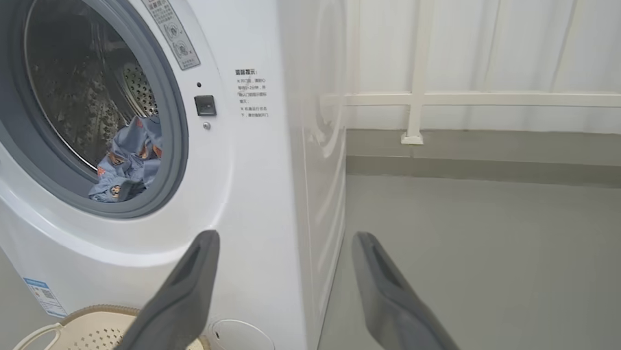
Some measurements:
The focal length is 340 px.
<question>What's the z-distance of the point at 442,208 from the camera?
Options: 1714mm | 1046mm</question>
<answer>1046mm</answer>
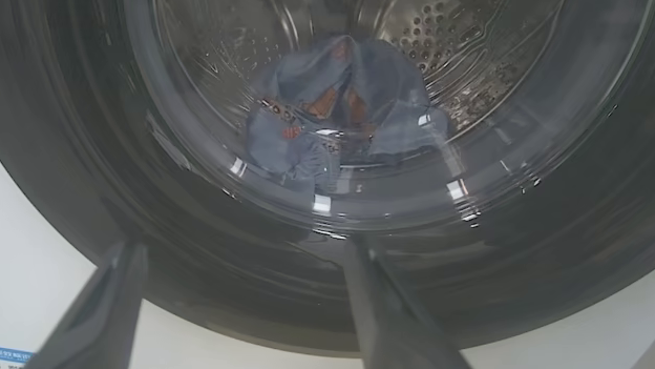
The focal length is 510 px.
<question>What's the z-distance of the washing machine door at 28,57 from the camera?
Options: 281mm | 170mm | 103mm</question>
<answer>281mm</answer>
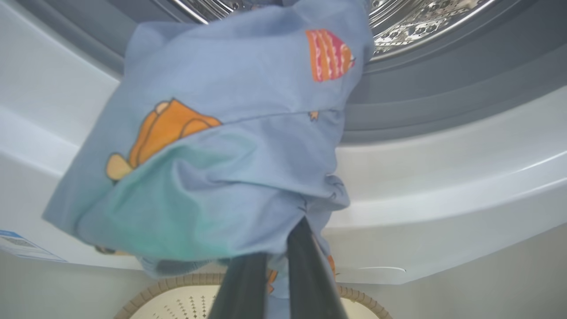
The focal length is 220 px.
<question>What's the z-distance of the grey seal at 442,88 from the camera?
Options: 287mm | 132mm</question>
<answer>132mm</answer>
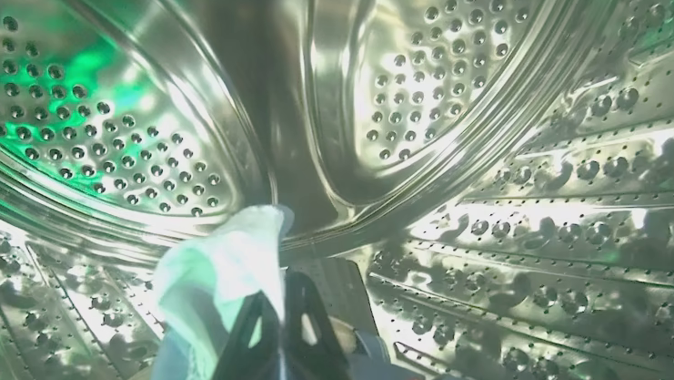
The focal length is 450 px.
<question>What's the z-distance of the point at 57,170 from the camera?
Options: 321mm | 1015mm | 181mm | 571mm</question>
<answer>321mm</answer>
